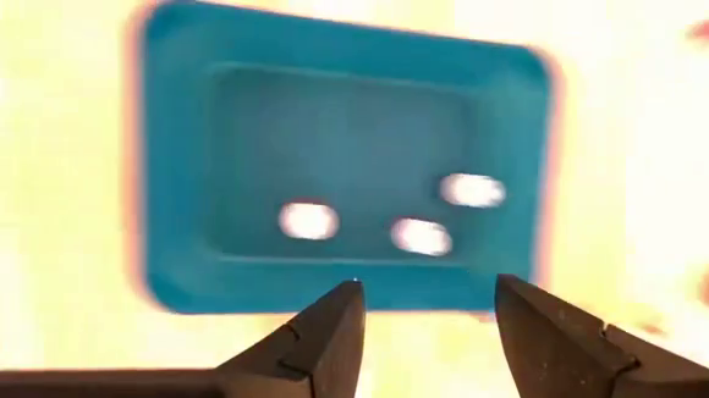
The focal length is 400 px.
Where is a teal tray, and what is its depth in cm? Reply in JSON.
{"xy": [171, 145], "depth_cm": 21.0}
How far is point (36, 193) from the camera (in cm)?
20.1
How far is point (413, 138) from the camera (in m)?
0.24
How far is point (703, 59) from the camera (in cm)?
28.1
